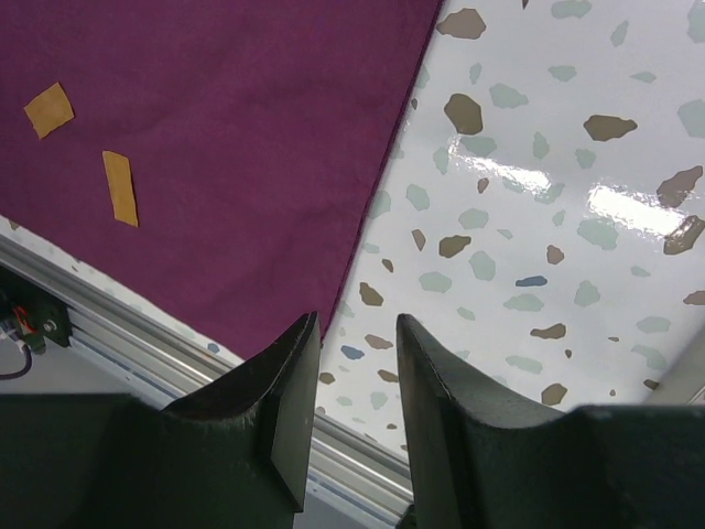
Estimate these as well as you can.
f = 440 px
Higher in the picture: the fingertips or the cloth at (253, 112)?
the cloth at (253, 112)
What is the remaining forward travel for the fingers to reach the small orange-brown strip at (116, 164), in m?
0.182
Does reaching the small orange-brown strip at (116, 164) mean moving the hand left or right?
left
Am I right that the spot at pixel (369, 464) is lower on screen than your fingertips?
yes
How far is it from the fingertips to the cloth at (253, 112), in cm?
15.8
